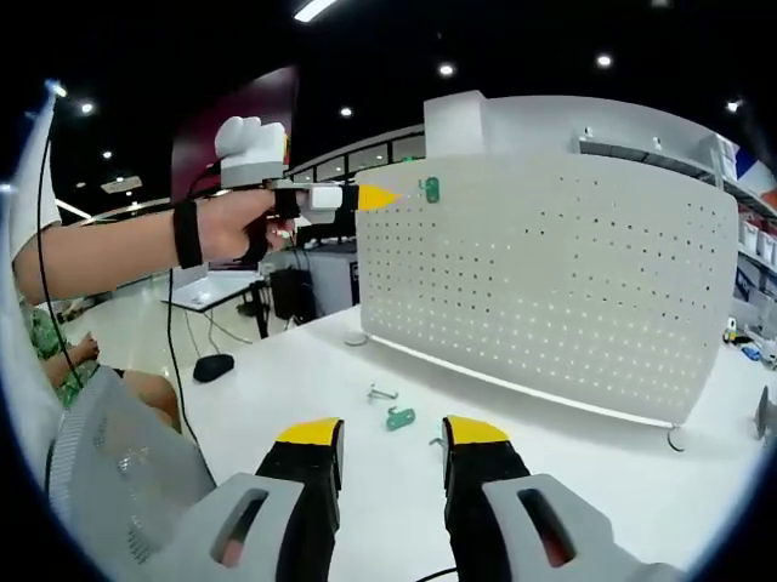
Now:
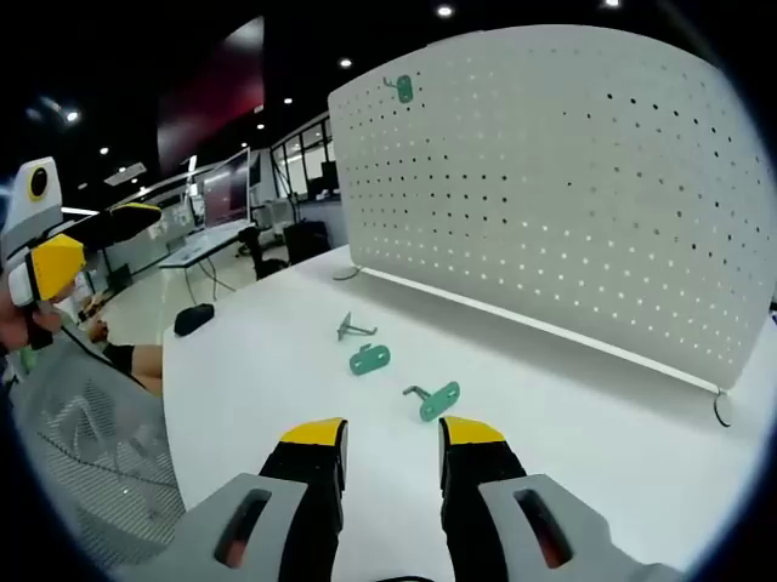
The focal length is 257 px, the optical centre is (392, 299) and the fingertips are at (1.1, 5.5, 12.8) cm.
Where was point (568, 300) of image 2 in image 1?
[546, 371]
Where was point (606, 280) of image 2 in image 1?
[575, 356]
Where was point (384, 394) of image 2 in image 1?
[410, 447]
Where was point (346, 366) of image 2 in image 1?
[377, 424]
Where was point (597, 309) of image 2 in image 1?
[568, 377]
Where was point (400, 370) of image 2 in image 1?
[423, 427]
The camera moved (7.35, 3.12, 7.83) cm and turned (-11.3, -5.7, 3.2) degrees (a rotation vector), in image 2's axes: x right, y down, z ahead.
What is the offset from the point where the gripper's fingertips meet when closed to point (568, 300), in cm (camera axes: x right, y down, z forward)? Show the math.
Match in image 1: (546, 371)
Lens distortion: too large to triangulate
Depth by eye ≈ 24.7 cm
Right of the camera ≈ 20.3 cm
Down from the camera ≈ 0.0 cm
From the fingertips = (right, down, depth) - fingertips = (20.3, 0.0, 24.7) - (1.1, 5.5, 12.8) = (19.2, -5.5, 11.9) cm
Between the fingers? no
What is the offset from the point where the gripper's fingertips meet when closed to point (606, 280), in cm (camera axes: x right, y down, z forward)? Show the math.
Match in image 1: (575, 356)
Lens distortion: too large to triangulate
Depth by eye ≈ 20.3 cm
Right of the camera ≈ 22.7 cm
Down from the camera ≈ -2.0 cm
From the fingertips = (right, down, depth) - fingertips = (22.7, -2.0, 20.3) - (1.1, 5.5, 12.8) = (21.6, -7.5, 7.5) cm
Between the fingers? no
